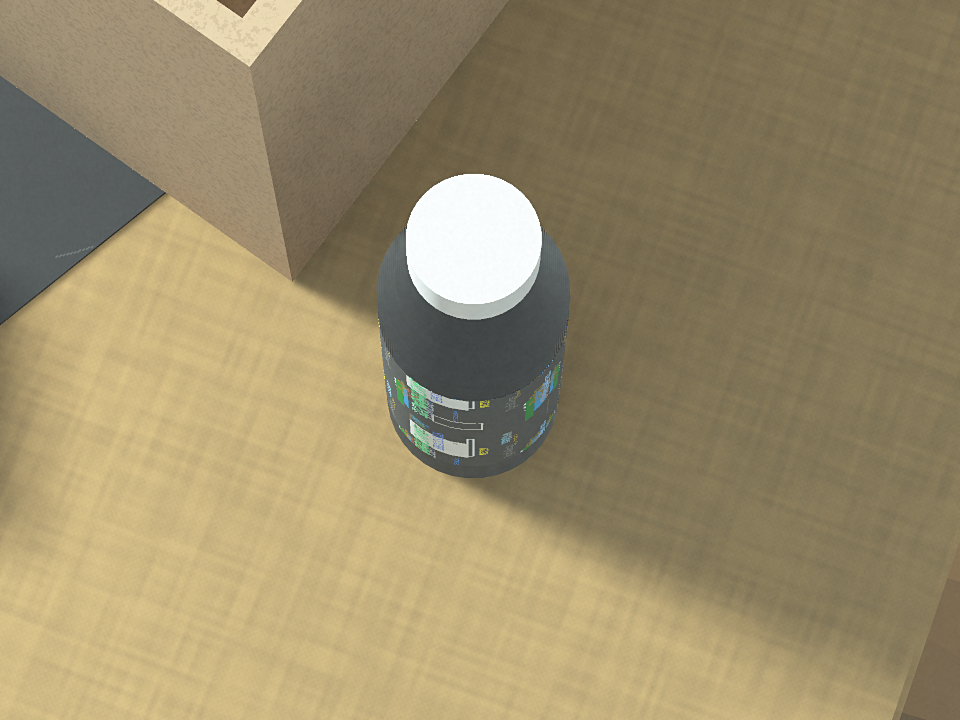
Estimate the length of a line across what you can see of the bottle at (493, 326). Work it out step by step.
True size ~ 4.4 cm
Endpoints: (379, 326), (567, 326)
Apparent size = 567 - 379 = 188 px
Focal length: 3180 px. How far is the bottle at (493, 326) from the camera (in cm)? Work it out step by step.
Distance = focal length * true size / apparent size = 3180 * 4.4 / 188 = 74.4 cm
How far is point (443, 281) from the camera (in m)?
0.70
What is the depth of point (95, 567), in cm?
83.0
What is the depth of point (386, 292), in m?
0.74
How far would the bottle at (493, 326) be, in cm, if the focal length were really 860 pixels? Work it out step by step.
Distance = focal length * true size / apparent size = 860 * 4.4 / 188 = 20.1 cm
